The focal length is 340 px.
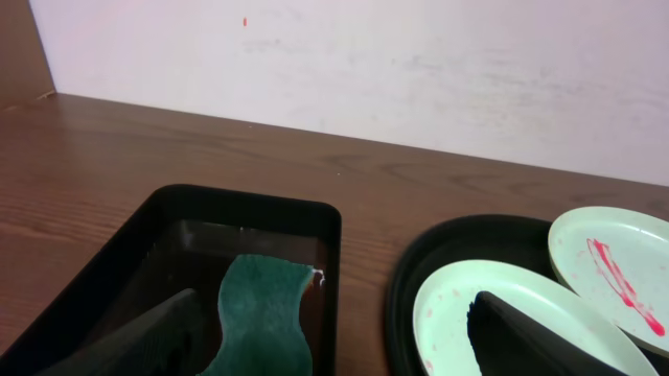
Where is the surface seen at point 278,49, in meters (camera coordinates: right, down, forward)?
(-0.094, -0.221, 0.537)

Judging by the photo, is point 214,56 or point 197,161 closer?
point 197,161

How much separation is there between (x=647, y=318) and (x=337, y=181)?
0.360m

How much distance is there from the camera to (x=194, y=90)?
587 millimetres

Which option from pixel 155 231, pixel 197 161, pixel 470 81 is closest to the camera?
pixel 155 231

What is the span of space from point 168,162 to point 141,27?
0.814 ft

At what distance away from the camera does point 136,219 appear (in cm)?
30.1

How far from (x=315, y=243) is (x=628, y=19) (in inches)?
21.94

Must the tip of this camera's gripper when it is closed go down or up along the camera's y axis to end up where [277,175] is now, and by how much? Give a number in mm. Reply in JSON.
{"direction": "up", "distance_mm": 51}

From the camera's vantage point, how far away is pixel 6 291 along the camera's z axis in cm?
26.9

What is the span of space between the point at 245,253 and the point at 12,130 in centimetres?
43.7

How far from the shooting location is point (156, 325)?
0.240ft

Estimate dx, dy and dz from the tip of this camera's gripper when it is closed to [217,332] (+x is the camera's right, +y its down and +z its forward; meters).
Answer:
(-0.083, 0.067, 0.141)

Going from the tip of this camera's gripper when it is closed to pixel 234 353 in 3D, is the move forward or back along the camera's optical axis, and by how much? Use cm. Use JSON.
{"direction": "forward", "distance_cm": 12.5}

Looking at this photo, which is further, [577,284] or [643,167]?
[643,167]

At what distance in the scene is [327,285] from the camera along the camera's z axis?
312 millimetres

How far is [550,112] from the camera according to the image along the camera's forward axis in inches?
22.34

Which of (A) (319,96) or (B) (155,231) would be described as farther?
(A) (319,96)

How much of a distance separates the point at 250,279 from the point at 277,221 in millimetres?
97

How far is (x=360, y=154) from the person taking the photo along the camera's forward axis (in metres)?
0.562

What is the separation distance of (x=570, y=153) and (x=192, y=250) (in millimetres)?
634

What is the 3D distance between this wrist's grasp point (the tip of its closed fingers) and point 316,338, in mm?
191

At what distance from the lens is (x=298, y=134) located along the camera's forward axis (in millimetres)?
597

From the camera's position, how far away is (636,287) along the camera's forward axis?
341 mm

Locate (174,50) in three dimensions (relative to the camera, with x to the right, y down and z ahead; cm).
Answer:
(-26.9, -22.7, 55.4)

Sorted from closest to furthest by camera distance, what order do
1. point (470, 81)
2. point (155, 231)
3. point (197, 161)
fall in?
point (155, 231) < point (197, 161) < point (470, 81)

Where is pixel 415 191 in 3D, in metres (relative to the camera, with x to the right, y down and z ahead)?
(0.110, 0.004, 0.481)
